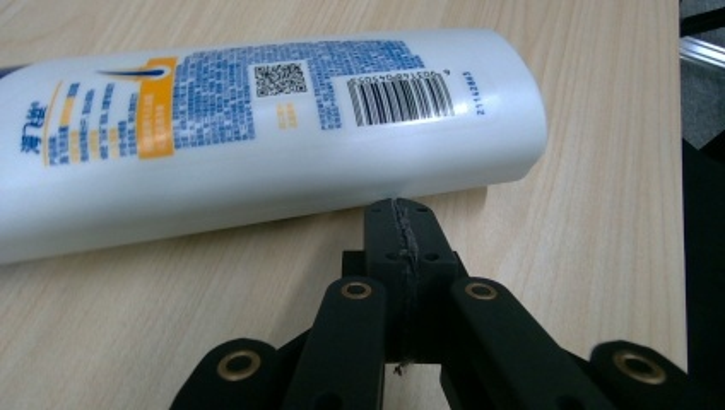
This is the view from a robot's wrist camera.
Could you estimate how far point (389,146) is from the camera? No need to be exact.
roughly 10 cm
Point (211,163) — depth? No need to be exact.
roughly 9 cm
From where this photo was taken, how far away is point (339,296)? No need to be exact.
roughly 7 cm
How far off is point (460,52) from whoever took this picture? No need to be exact.
roughly 11 cm
How far back from the lens is point (435,166)? No need to be exact.
roughly 10 cm
Report the point-to-point distance between point (19,386) and point (310,197). No need to be exact.
roughly 9 cm
